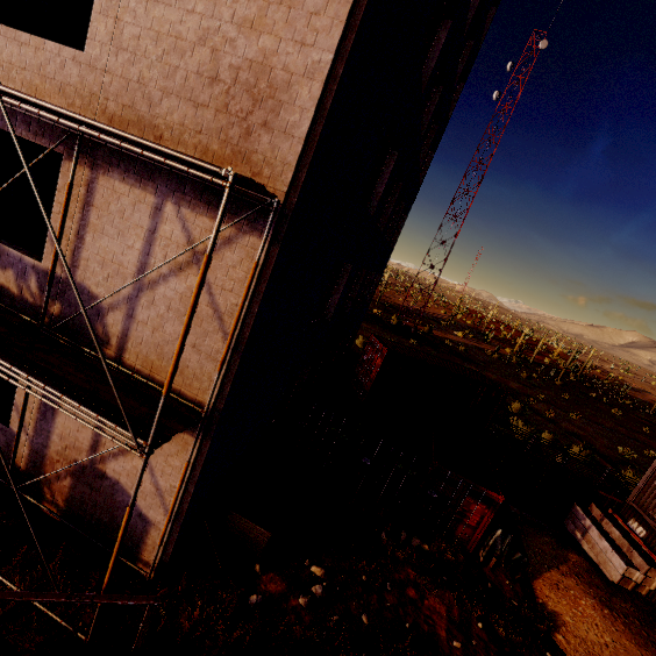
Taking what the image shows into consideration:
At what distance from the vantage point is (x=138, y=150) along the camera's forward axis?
4739mm

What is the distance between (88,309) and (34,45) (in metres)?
4.98

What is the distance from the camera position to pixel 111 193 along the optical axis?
6.90m

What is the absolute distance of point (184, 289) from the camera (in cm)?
677

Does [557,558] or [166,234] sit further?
[557,558]

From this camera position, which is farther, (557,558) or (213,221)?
(557,558)

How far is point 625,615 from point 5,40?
74.4 feet

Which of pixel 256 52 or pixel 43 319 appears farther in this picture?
pixel 43 319

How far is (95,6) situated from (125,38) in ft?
2.70

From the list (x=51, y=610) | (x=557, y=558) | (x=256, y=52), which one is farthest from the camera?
(x=557, y=558)

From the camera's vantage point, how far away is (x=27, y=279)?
299 inches

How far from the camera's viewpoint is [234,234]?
21.1 ft

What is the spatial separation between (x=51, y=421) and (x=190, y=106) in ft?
23.3

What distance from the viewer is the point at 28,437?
808 centimetres

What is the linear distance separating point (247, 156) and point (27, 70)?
4904mm

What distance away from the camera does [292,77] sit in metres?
5.94

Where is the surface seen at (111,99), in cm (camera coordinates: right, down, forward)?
(-392, -410, 669)

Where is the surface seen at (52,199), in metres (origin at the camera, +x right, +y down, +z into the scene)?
(-7.96, -3.69, 10.53)

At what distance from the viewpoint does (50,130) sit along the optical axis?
705 centimetres

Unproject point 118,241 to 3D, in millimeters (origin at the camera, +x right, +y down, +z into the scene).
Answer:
(-4017, -1638, 6980)

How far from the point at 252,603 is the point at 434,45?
654 inches

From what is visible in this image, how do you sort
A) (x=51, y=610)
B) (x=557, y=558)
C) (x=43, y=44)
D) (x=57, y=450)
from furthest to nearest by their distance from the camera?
(x=557, y=558), (x=57, y=450), (x=43, y=44), (x=51, y=610)

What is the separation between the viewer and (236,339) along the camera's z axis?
6684 millimetres
